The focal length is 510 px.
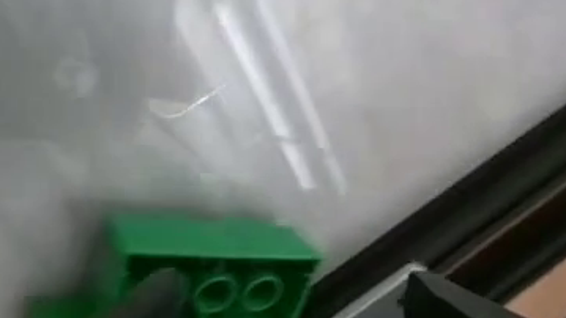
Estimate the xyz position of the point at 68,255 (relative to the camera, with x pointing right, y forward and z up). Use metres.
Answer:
(-0.062, 0.143, -0.028)

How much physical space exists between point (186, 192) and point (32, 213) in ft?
0.144

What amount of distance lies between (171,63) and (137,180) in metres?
0.034

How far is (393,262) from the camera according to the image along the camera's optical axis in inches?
7.96

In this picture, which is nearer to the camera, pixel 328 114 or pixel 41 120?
pixel 41 120

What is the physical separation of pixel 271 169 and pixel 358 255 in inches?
2.42

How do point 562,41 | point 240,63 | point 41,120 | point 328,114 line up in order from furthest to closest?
point 562,41, point 328,114, point 240,63, point 41,120

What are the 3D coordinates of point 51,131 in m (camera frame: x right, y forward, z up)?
(-0.059, 0.128, 0.007)

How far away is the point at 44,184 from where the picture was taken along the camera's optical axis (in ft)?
0.433

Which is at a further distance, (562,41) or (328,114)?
(562,41)

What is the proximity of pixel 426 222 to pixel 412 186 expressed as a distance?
0.062 feet

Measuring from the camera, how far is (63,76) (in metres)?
0.124

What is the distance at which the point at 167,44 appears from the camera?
13.4 centimetres

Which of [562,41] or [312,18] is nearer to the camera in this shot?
[312,18]

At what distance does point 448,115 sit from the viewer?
0.196 m

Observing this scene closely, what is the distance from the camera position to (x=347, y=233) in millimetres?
197

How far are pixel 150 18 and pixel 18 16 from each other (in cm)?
3.0

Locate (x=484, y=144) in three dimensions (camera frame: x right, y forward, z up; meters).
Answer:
(0.081, 0.214, 0.006)

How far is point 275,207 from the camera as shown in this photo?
0.174 m

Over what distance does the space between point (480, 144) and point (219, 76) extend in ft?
0.391

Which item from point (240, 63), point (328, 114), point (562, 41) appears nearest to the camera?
point (240, 63)

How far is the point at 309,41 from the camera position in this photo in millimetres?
155

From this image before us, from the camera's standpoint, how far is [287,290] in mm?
164
